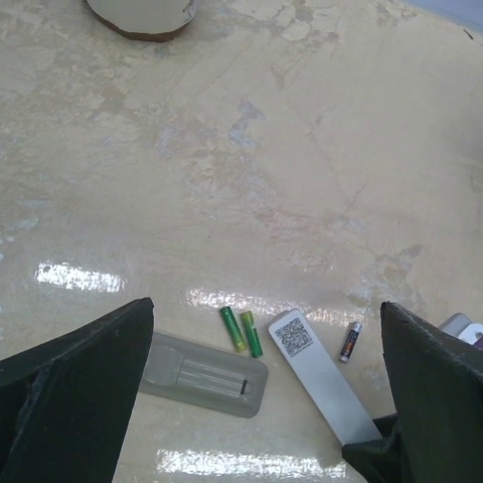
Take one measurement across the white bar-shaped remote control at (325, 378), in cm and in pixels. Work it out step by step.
Real size ≈ 3.5 cm
Opposite edges: (307, 391), (338, 371)
Size in pixels = √((338 - 307)² + (391 - 371)²) = 37 px
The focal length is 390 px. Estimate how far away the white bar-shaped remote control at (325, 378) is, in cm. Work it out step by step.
Distance = focal length × real size / size in pixels = 390 × 3.5 / 37 = 36.9 cm
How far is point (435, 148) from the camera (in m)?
0.51
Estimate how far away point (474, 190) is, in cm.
51.0
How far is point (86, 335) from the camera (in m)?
0.10
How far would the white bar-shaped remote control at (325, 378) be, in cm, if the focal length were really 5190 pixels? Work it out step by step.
Distance = focal length × real size / size in pixels = 5190 × 3.5 / 37 = 490.9 cm
